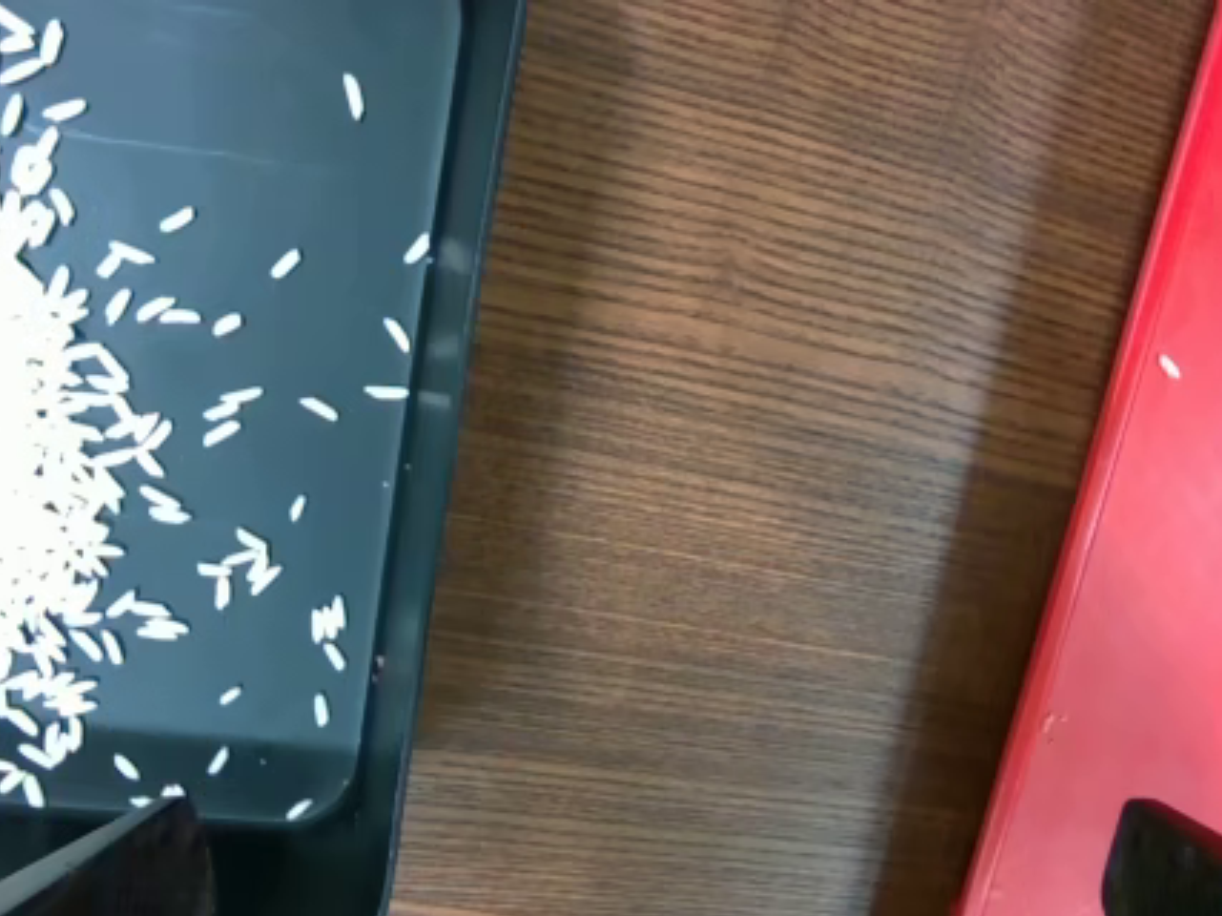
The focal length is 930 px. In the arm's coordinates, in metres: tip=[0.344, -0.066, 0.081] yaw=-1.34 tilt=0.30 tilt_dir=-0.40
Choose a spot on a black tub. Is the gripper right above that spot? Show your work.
Black tub: pixel (216, 130)
Spot straight below the gripper: (579, 588)
Gap right in the picture ~ -0.060 m
Gap up in the picture ~ 0.082 m
Picture right, in the arm's axes = (cos(yaw), sin(yaw)) = (cos(-1.34), sin(-1.34)) = (0.229, -0.973)
Picture up, in the arm's axes = (-sin(yaw), cos(yaw)) = (0.973, 0.229)
Move = gap right * picture right + gap up * picture up = -0.060 * (0.229, -0.973) + 0.082 * (0.973, 0.229) = (0.066, 0.077) m
Goal = tip + move = (0.344, -0.066) + (0.066, 0.077) = (0.410, 0.011) m
Distance to move = sqrt(0.066**2 + 0.077**2) = 0.101 m
Lined up (within 0.02 m)? 0.101 >= 0.02, so no
